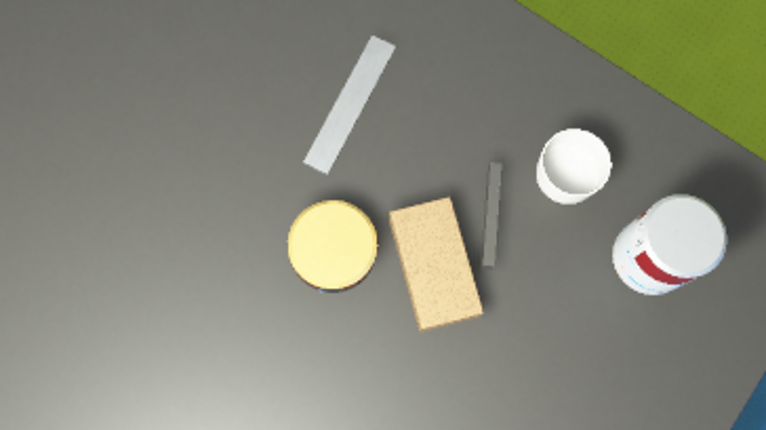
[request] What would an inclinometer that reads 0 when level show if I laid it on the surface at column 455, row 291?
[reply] 0°.
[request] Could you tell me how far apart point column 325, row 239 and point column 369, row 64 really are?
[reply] 19 cm.
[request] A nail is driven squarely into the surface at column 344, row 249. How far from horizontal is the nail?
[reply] 90°.
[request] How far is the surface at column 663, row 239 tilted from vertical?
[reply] 90°.
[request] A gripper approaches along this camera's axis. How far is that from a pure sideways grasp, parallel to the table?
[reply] 77°.
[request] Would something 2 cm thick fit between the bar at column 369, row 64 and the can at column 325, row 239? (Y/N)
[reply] Y.
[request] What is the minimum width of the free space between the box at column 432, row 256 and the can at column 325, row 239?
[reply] 2 cm.
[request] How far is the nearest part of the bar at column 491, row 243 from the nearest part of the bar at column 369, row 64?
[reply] 14 cm.
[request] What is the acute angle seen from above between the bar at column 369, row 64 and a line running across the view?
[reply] 63°.
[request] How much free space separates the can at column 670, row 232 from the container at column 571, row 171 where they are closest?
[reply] 4 cm.
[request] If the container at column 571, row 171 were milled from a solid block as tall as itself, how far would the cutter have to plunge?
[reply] 3 cm.
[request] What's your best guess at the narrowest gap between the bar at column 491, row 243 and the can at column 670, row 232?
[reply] 11 cm.
